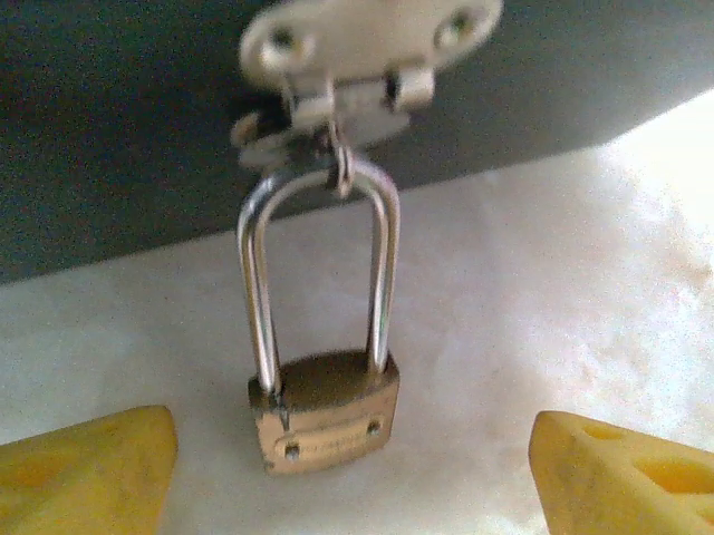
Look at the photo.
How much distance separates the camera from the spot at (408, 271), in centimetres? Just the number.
11.8
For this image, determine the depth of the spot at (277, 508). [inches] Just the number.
4.0
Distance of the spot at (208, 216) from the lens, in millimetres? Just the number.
91
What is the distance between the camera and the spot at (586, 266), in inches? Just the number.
5.3
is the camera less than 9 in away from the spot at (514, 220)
yes
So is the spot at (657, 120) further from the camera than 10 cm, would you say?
yes
